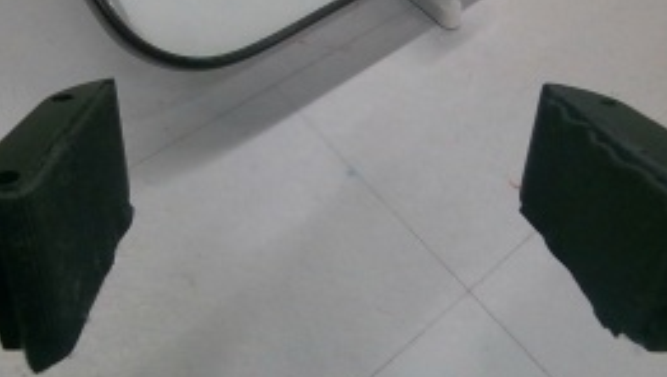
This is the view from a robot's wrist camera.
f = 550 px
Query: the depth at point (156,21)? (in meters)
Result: Depth: 0.145m.
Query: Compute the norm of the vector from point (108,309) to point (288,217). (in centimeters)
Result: I get 5.7cm.
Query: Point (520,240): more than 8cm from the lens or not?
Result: Yep.
